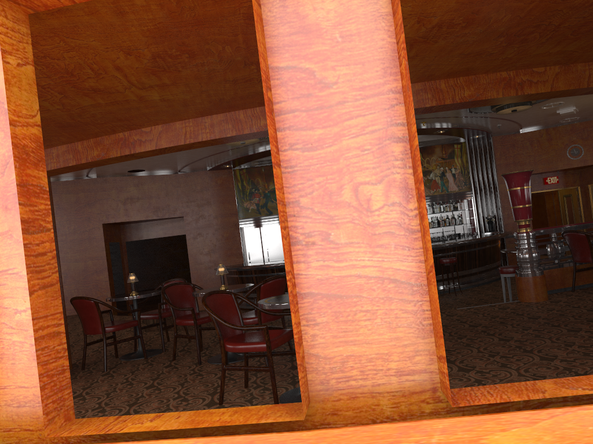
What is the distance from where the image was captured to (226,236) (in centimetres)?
1332

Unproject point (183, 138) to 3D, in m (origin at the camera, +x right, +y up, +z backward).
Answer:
(-0.96, 0.77, -4.34)

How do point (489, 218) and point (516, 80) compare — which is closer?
point (516, 80)

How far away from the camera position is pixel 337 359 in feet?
5.43

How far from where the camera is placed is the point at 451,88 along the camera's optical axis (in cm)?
406

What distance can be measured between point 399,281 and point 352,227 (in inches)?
8.9

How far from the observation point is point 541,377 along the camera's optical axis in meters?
3.48

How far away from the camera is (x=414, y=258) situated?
1.63 meters

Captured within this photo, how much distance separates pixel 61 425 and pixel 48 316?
0.37 metres

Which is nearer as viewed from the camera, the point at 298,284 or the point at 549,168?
the point at 298,284

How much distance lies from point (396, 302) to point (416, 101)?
2808 mm

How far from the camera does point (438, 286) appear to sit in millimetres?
10967

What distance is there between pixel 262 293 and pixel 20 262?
10.0ft

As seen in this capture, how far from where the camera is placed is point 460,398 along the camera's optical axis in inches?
59.9

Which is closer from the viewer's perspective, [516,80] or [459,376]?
[459,376]

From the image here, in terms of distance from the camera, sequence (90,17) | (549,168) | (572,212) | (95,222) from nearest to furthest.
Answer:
(90,17) < (95,222) < (549,168) < (572,212)

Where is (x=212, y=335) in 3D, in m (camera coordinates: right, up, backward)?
(-1.11, -1.41, -6.83)

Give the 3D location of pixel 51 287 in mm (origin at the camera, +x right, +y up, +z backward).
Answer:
(-838, -198, -1755)

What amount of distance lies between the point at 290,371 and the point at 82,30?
313 centimetres

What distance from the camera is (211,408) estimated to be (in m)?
3.70

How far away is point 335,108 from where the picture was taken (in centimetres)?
166

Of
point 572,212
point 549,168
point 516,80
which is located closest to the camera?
point 516,80

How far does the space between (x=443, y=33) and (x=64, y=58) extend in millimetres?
2153
